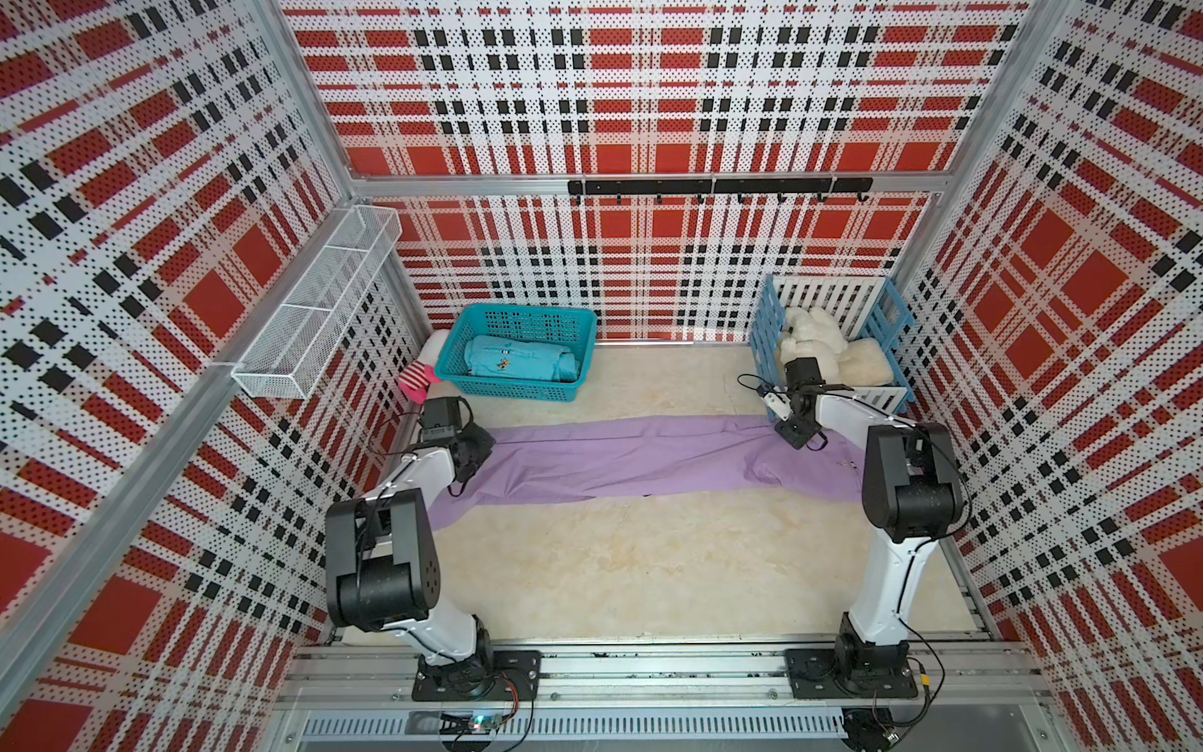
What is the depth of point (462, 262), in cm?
109.5
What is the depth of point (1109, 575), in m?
0.64
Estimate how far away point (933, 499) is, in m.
0.54
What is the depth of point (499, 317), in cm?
121.0
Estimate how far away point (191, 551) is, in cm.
59.7
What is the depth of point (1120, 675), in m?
0.63
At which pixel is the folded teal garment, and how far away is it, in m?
(492, 355), 1.098 m
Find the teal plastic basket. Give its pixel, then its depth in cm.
(492, 351), 110.0 cm
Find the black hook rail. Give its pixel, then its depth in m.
(824, 186), 0.906 m
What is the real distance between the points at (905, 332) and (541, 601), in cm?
101.3
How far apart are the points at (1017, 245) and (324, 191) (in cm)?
125.2
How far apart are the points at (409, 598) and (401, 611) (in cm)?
1.7
